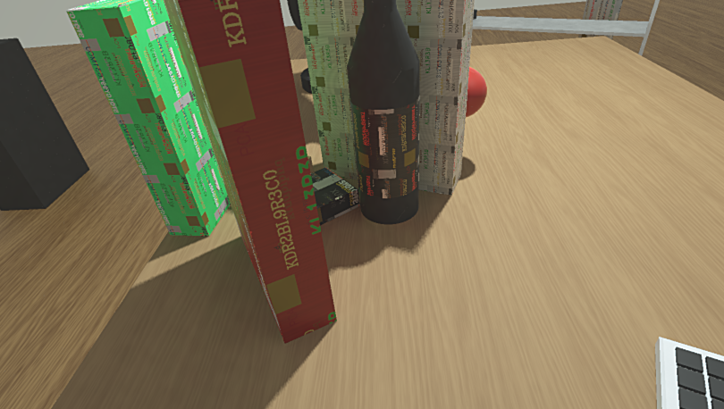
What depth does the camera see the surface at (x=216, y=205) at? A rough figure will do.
approximately 53 cm
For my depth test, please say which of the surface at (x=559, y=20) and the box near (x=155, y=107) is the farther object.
the surface at (x=559, y=20)
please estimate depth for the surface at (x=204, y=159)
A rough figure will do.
approximately 49 cm
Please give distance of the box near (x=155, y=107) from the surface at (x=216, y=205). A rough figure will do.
approximately 16 cm
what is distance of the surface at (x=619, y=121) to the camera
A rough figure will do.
approximately 68 cm
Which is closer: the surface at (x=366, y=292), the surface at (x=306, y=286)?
the surface at (x=306, y=286)
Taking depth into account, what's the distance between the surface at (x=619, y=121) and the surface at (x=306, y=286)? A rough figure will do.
approximately 62 cm
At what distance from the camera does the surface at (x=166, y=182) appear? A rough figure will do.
approximately 47 cm
